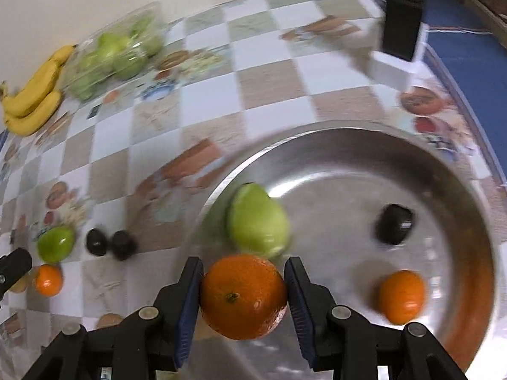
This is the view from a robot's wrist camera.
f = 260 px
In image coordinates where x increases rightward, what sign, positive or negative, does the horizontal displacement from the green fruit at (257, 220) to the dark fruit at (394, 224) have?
positive
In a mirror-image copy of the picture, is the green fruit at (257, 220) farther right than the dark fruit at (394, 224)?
yes
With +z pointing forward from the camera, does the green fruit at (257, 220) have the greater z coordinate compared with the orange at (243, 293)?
yes
